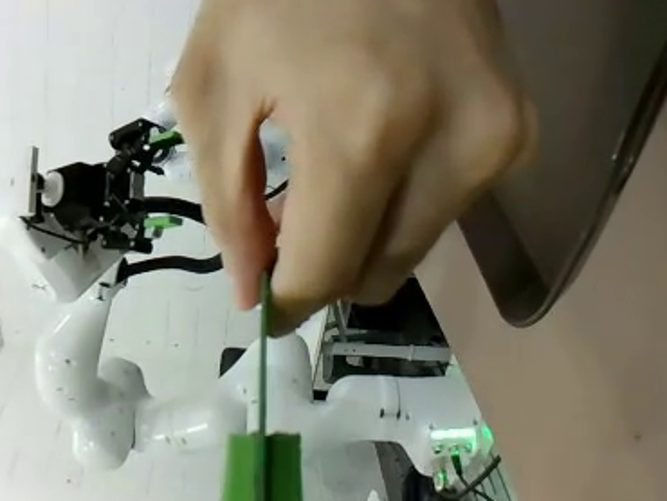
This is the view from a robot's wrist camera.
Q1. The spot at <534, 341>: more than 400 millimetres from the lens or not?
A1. yep

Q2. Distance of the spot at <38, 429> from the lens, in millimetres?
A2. approximately 3233 millimetres

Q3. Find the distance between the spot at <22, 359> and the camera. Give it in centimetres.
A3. approximately 363 centimetres

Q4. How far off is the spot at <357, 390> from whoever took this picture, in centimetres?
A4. approximately 104 centimetres

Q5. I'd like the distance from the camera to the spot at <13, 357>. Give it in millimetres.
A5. approximately 3624 millimetres

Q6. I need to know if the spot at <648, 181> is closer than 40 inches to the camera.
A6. yep

